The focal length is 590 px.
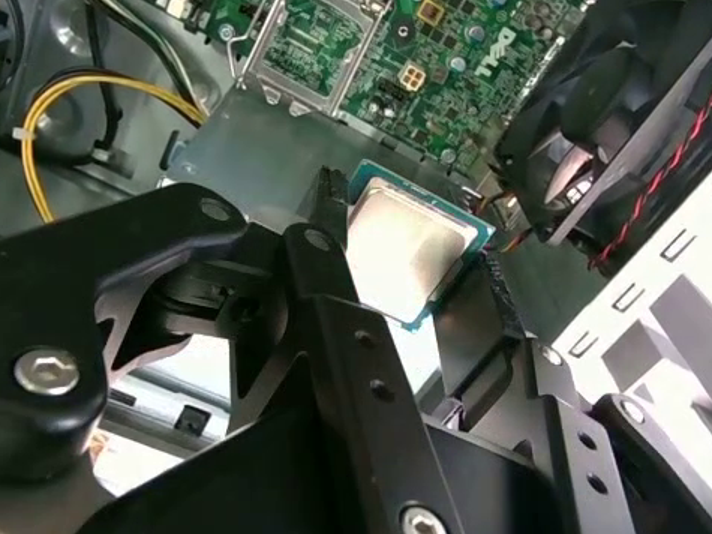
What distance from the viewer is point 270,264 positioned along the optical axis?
0.361 ft

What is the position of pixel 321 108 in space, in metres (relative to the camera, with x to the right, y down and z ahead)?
(-0.017, -0.076, 0.289)

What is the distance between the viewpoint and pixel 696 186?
0.562 feet

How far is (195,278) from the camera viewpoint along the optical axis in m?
0.103

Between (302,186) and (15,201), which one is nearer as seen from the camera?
(302,186)

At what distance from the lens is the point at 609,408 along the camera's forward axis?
0.114m

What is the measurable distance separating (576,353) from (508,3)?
18.1cm

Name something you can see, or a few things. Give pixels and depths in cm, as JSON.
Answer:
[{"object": "empty socket", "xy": [311, 30], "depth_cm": 29.8}, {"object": "cpu", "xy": [403, 243], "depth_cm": 14.8}]

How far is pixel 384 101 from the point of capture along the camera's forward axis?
1.031ft

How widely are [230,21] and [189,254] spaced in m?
0.234

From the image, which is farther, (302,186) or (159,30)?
(159,30)

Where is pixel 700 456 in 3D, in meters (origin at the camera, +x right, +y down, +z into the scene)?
(0.280, 0.154, 0.474)

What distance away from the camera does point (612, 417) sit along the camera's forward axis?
11.2cm

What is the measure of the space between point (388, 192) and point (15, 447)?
99 mm

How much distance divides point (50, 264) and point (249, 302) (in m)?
0.038

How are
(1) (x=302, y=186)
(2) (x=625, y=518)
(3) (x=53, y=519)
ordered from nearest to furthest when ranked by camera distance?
(3) (x=53, y=519) → (2) (x=625, y=518) → (1) (x=302, y=186)

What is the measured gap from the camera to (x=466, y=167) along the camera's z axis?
1.093 feet

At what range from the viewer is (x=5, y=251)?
7.6 cm
